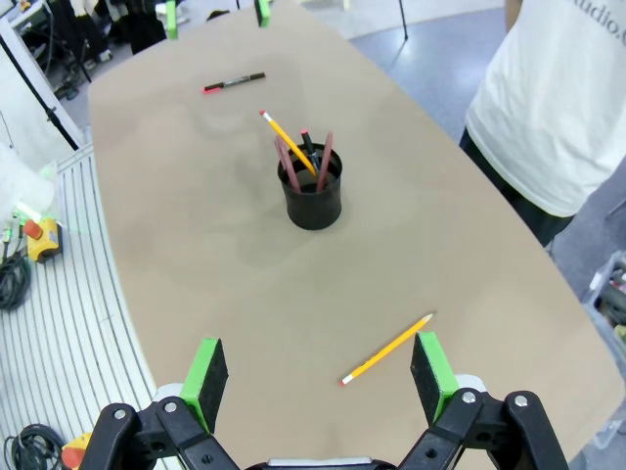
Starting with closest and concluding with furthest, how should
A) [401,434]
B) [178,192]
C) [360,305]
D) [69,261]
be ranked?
1. [401,434]
2. [360,305]
3. [178,192]
4. [69,261]

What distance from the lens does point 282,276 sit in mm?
491

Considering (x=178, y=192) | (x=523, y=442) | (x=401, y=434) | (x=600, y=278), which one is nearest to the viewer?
(x=523, y=442)

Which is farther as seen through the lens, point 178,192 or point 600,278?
point 600,278

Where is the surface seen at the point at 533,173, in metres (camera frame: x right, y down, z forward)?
(0.434, -0.140, 0.598)

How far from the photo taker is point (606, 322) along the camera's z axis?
3.712 feet

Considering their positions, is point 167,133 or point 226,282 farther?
point 167,133

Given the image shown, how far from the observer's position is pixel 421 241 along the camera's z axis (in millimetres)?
501

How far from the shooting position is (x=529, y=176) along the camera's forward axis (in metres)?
0.609

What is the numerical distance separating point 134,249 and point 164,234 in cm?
5.8

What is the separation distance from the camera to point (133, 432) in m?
0.083

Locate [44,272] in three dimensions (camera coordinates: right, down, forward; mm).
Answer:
(-632, 66, 668)

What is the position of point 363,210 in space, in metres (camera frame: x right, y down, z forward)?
(0.075, -0.052, 0.528)

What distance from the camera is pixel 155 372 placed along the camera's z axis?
17.39 inches

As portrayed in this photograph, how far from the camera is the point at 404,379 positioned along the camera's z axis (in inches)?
16.60

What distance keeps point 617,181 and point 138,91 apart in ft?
8.140

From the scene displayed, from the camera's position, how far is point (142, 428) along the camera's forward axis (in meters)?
0.087

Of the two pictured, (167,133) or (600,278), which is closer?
(167,133)

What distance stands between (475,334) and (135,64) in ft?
3.090

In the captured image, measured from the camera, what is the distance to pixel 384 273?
1.587 ft

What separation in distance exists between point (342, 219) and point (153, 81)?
1.854 ft

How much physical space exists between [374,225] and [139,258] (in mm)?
368

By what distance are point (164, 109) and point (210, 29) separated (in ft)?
1.000
